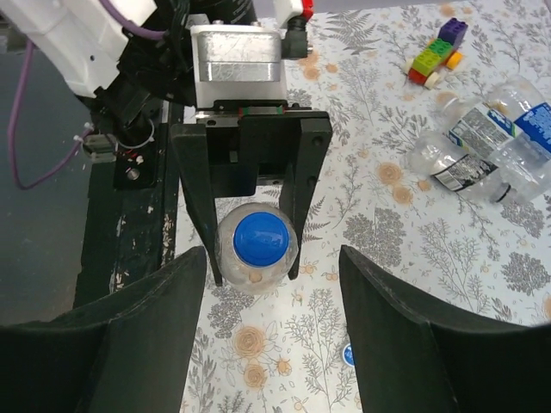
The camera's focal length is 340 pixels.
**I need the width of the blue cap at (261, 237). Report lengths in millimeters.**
29

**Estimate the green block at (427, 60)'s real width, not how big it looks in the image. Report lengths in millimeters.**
39

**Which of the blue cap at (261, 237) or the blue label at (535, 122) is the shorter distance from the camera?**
blue cap

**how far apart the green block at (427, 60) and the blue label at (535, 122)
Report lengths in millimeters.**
188

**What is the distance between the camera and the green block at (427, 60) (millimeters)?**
556

